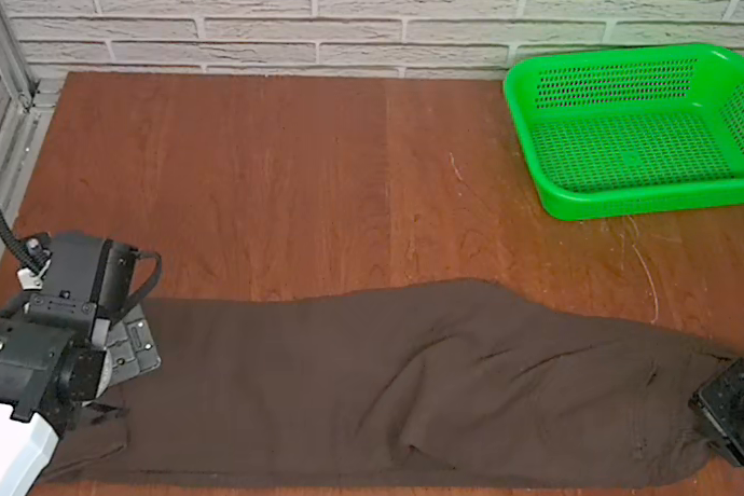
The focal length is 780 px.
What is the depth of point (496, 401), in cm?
88.2
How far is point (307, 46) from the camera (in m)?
1.23
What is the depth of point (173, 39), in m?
1.21
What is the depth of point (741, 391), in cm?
71.4
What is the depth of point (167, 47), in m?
1.23
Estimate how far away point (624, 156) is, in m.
1.16
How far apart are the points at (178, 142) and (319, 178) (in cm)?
23.1
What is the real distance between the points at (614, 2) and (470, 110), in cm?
26.7
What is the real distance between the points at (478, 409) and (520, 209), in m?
0.33
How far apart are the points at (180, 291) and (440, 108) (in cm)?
49.4
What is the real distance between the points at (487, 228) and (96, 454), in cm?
56.7
